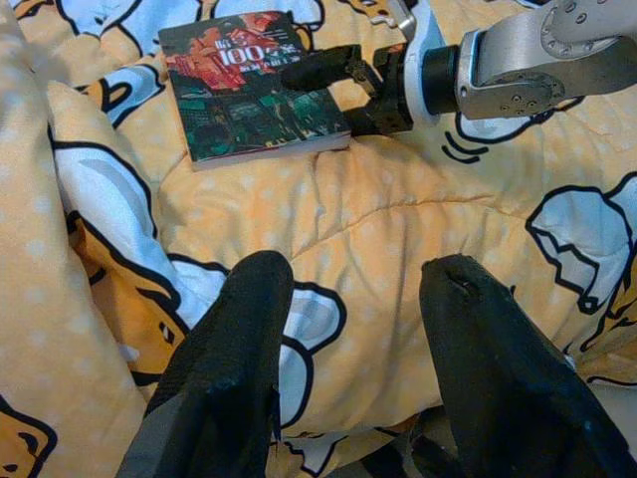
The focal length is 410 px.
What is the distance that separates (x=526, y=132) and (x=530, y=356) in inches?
14.60

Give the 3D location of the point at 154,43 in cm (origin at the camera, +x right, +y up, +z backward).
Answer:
(-16.9, 20.2, -41.1)

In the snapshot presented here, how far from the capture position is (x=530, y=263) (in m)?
0.336

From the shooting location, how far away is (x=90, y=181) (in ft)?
0.774

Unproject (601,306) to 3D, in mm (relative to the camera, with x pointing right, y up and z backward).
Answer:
(255, -59, -367)

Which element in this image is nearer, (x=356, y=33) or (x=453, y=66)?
(x=453, y=66)

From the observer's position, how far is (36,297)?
229 millimetres

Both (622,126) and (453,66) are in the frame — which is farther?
(622,126)

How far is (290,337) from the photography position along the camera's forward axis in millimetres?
264

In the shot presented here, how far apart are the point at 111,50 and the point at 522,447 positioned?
0.451 meters

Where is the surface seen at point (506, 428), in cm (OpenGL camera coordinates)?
(2.9, -3.0, -6.4)

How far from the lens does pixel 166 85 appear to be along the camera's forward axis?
0.361 metres

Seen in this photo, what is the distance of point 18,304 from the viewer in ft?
0.748

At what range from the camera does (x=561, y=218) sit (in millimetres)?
353

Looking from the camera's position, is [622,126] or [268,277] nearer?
[268,277]

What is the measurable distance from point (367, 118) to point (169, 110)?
165 mm

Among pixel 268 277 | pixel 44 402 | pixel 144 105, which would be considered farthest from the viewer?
pixel 144 105

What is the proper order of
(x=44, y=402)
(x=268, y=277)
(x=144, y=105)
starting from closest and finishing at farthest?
(x=268, y=277)
(x=44, y=402)
(x=144, y=105)

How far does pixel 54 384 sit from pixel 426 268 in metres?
0.240

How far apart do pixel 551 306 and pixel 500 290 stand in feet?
1.018

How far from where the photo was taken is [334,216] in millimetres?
304

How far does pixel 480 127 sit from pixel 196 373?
0.373 meters

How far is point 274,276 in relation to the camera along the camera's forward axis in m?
0.088
